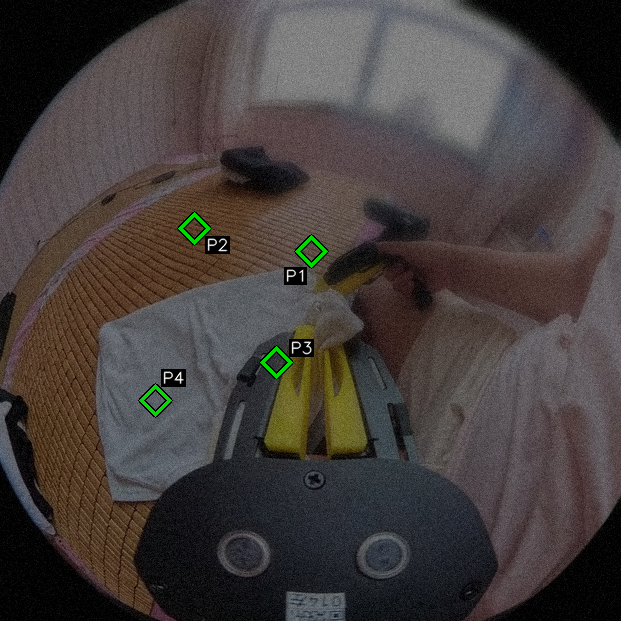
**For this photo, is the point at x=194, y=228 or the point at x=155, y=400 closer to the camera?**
the point at x=155, y=400

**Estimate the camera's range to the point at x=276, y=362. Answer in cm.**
9.0 centimeters

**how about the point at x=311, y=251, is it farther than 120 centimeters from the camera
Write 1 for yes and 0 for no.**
0

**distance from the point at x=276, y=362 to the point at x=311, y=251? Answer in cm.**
46.0 centimeters

